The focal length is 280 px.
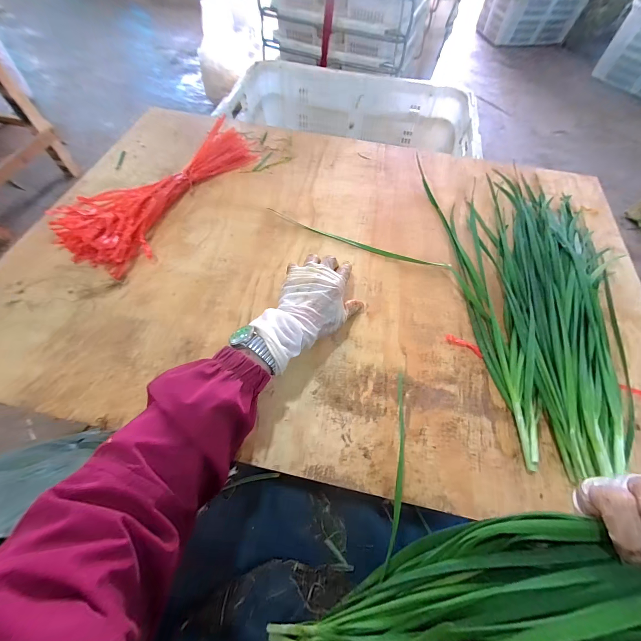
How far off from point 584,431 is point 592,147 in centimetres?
193.0

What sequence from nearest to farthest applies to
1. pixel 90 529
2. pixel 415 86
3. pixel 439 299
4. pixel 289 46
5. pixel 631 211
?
pixel 90 529 < pixel 439 299 < pixel 415 86 < pixel 289 46 < pixel 631 211

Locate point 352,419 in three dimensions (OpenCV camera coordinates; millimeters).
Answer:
(36, 111, 315)

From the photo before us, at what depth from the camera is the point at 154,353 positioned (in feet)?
1.13

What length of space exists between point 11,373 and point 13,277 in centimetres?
15.8

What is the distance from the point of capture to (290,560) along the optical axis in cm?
31.3

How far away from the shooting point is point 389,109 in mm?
902

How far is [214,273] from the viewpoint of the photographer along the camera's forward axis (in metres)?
0.41

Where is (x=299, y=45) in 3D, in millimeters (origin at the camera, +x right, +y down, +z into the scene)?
(-70, -939, 961)

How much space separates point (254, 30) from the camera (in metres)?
1.31

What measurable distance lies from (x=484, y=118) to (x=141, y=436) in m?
2.09

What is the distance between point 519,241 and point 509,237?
0.052 ft

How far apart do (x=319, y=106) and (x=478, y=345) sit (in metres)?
0.95

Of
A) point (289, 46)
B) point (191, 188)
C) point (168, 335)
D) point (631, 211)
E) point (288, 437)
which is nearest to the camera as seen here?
point (288, 437)

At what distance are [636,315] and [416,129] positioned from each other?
0.85 meters

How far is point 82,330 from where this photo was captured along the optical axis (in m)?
0.36

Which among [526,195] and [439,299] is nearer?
[439,299]

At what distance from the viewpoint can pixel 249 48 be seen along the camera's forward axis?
1.35m

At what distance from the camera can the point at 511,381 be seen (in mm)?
331

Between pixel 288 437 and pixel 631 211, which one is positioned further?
pixel 631 211

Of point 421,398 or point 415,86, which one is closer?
point 421,398

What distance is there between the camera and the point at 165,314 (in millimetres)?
370

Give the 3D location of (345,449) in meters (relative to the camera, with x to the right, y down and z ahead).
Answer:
(0.026, 0.137, 0.299)
